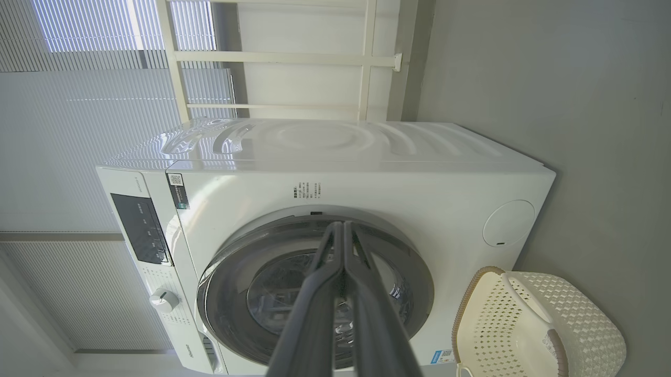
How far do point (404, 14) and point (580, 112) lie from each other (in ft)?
2.496

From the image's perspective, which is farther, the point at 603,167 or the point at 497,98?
the point at 497,98

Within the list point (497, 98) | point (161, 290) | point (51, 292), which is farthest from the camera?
point (51, 292)

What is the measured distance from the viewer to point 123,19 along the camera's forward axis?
3.042 feet

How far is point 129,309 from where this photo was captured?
5.030ft

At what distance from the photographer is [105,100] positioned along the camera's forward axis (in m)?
1.034

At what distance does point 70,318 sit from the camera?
151.5 centimetres

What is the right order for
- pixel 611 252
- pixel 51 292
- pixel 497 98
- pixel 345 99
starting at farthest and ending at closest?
pixel 51 292, pixel 345 99, pixel 497 98, pixel 611 252

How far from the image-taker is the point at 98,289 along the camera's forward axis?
4.698 ft

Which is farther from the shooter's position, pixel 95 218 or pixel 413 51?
pixel 95 218

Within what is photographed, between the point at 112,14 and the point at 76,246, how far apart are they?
3.840 feet

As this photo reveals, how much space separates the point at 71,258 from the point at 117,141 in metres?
0.795

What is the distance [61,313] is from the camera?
1504mm

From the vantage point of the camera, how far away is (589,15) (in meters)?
0.382

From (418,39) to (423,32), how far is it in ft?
0.093

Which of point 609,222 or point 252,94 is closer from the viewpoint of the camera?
point 609,222

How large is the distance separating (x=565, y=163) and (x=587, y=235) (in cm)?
12.8

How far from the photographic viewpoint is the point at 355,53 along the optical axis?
39.98 inches

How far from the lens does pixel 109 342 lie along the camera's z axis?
5.328 ft

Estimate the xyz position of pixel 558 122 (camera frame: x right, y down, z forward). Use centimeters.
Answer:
(40.6, -11.8, 45.3)

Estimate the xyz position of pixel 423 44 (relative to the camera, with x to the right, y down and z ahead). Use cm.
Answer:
(32.0, -51.4, 91.8)

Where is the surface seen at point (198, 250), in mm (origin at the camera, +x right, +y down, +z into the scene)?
(-237, 111, 444)
